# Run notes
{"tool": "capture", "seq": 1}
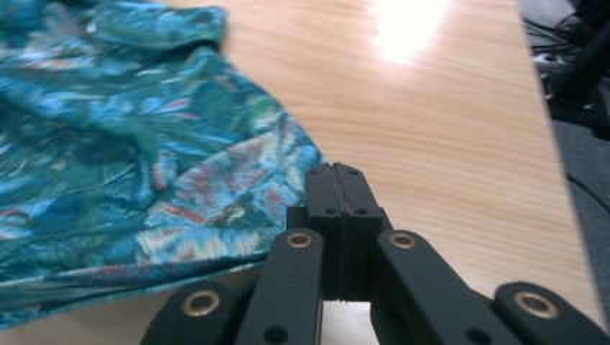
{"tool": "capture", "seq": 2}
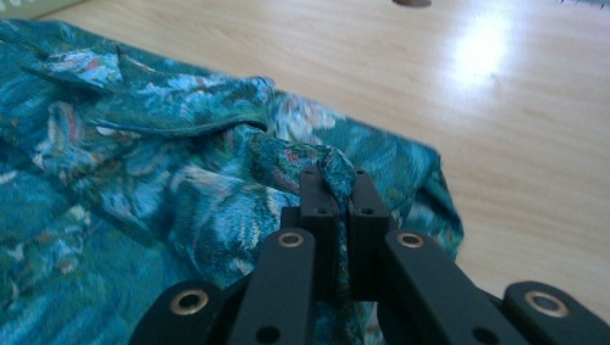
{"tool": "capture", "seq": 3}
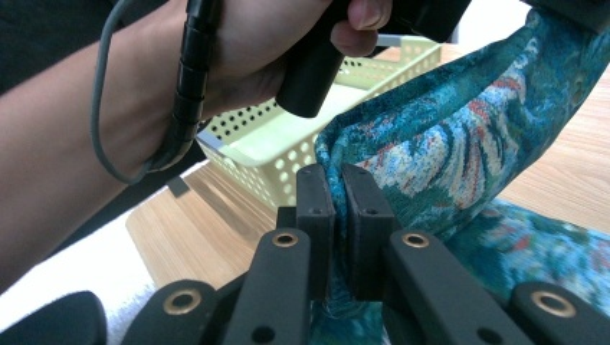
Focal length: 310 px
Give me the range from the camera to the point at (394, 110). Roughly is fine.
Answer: About 123 mm.
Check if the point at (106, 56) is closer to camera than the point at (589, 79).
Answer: Yes.
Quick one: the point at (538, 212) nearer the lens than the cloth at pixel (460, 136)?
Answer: No.
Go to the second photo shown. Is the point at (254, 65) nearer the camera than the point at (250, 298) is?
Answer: No.
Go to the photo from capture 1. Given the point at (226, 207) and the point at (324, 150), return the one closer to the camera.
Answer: The point at (226, 207).
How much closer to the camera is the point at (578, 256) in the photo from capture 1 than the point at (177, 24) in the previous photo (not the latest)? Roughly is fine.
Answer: 176 mm.
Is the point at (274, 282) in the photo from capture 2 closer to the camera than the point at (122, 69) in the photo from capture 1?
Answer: Yes.
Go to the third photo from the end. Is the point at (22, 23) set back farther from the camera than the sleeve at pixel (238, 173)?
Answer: Yes.
